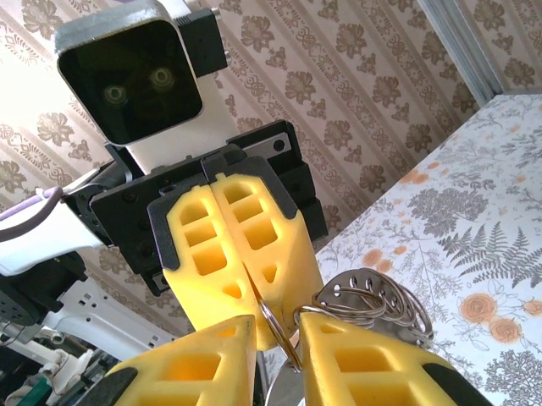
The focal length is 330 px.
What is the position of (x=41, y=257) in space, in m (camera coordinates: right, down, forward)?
(-0.236, 0.056, 0.334)

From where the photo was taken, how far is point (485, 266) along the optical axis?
0.432 m

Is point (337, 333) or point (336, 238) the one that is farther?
point (336, 238)

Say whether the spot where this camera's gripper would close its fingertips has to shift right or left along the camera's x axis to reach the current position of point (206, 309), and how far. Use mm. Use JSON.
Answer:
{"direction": "left", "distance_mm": 22}

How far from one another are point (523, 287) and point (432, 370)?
417 millimetres

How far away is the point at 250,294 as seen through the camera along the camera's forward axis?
0.099 metres

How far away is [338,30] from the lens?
2.221ft

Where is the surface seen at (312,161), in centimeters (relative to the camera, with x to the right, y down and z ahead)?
(8.9, -9.2, 75.2)

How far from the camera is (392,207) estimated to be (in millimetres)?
670

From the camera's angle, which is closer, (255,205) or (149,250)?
(255,205)

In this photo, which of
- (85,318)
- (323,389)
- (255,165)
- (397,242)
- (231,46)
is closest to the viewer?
(323,389)

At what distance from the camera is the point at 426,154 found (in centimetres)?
78.7

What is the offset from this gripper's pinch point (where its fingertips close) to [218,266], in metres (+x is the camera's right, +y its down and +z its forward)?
(-0.020, -0.014, 0.021)

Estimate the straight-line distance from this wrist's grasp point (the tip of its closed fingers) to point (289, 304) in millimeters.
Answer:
9

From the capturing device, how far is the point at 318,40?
2.221ft

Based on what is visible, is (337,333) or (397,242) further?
(397,242)

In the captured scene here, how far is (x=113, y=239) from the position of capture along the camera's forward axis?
5.91 inches

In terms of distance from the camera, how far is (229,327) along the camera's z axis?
0.081 metres

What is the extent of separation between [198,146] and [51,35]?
2.106 ft

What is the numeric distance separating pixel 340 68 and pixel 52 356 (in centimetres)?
134.2

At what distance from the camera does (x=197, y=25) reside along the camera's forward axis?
12.2 centimetres

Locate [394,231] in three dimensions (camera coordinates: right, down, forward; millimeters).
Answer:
(224, 53, 612)

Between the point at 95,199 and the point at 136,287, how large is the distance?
2.326ft

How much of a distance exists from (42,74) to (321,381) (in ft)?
2.512

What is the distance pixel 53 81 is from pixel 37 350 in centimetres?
101.0

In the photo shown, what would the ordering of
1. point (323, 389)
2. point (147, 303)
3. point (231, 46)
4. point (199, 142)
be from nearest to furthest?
point (323, 389) → point (199, 142) → point (231, 46) → point (147, 303)

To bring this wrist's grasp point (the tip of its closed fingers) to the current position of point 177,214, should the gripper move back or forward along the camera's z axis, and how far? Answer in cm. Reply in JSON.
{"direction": "forward", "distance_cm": 3.4}
